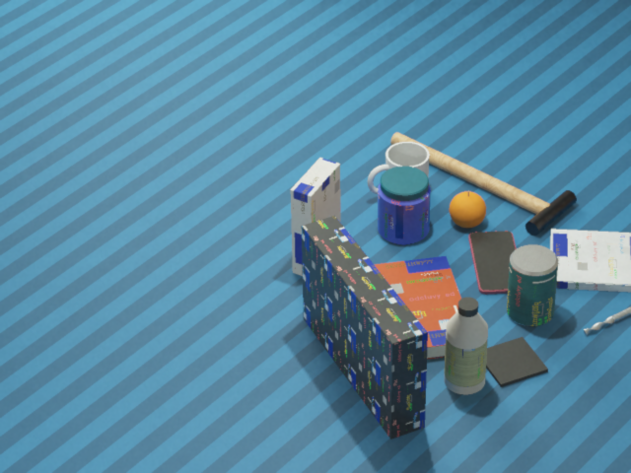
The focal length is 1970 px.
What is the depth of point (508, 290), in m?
3.038
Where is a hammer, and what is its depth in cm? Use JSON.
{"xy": [501, 188], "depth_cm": 328.3}
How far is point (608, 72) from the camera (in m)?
3.587
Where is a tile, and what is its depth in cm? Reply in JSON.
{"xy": [514, 362], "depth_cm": 297.2}
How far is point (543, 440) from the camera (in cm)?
285.0
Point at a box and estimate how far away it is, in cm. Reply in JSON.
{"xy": [365, 326], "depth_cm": 281.9}
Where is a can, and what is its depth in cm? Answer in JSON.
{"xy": [531, 285], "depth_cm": 298.7}
